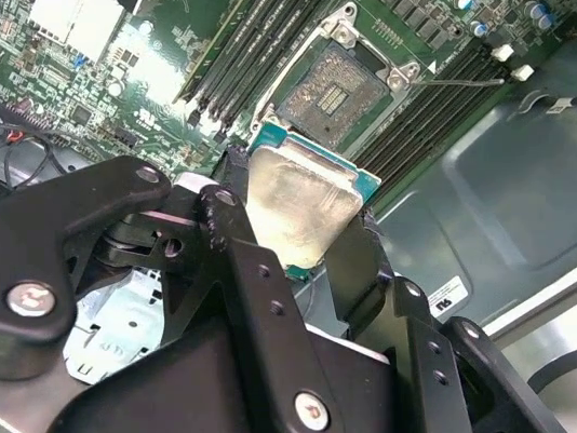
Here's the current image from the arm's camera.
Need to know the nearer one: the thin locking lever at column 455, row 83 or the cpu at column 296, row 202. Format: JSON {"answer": "cpu"}
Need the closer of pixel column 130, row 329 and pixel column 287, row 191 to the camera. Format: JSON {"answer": "pixel column 287, row 191"}
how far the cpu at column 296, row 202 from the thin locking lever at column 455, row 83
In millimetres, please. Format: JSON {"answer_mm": 193}
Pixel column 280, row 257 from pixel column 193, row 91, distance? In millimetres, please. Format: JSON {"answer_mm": 166}
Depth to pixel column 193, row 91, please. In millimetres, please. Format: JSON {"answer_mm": 282}
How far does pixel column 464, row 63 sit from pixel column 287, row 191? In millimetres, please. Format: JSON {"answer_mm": 196}
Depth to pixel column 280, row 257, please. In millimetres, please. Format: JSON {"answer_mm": 162}
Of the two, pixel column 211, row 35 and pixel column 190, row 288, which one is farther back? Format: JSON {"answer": "pixel column 211, row 35"}
